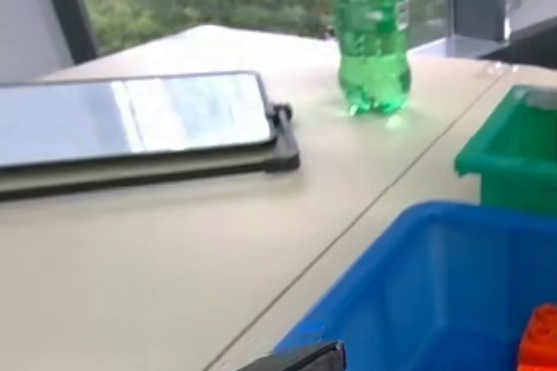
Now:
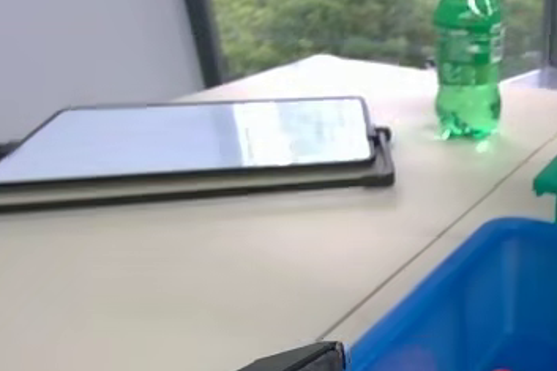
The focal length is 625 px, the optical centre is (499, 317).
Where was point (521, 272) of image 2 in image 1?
[448, 260]
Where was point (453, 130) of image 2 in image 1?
[360, 105]
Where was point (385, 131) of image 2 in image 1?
[286, 109]
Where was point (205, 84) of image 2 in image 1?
[75, 60]
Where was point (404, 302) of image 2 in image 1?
[321, 306]
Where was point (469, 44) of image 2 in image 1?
[371, 11]
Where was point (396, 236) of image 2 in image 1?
[307, 224]
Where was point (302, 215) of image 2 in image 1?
[198, 206]
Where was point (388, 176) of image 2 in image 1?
[293, 158]
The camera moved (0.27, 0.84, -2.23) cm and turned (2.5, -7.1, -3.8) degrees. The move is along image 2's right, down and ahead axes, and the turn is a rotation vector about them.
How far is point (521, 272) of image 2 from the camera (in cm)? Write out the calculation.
Same point in image 1: (448, 260)
Lens distortion: small
Without the rotation = (448, 260) rotated by (-2.5, 7.1, 3.8) degrees = (529, 287)
Shift in y = 287 − 272 = 15 px
Pixels from centre = 287 − 317 = -30 px
Depth = (focal length × move down − pixels from centre × move ahead) ÷ shift = (625 × 0.84 − (-30) × (-2.23)) ÷ 15 = (525 − 66.9) ÷ 15 = 458.1 ÷ 15 = 30.5 cm
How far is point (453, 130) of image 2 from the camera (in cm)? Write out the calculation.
Same point in image 1: (360, 105)
Lens distortion: small
Without the rotation = (360, 105) rotated by (-2.5, 7.1, 3.8) degrees = (454, 133)
Shift in y = 133 − 130 = 3 px, too small to triangulate
Estimated depth ≈ 58.1 cm
